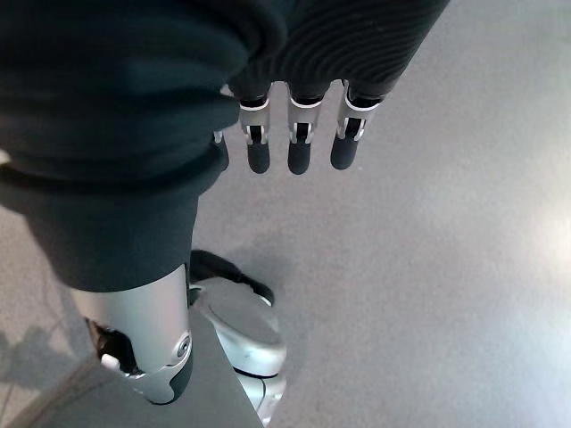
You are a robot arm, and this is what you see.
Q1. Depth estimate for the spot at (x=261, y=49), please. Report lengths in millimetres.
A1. 65 millimeters

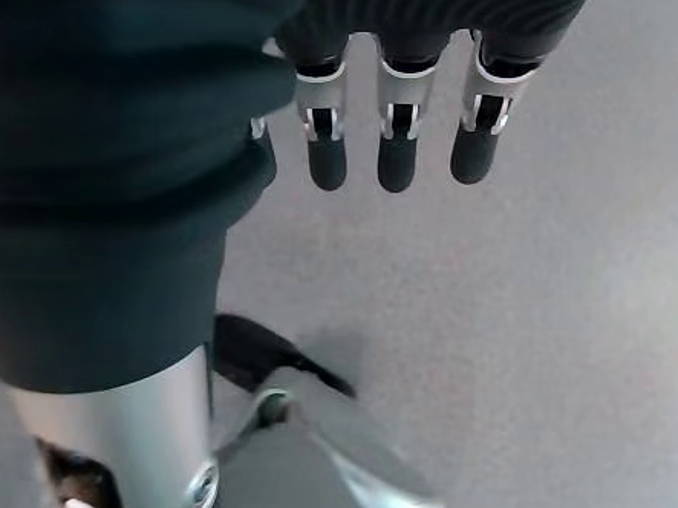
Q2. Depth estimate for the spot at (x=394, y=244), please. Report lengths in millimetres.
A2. 601 millimeters

